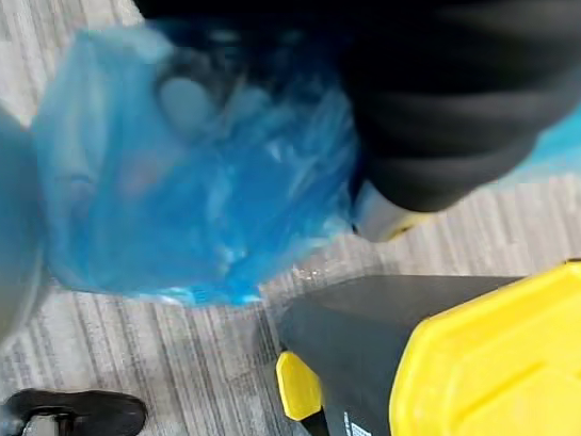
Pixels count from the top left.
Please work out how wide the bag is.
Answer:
3.0 inches
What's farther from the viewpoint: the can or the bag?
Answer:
the can
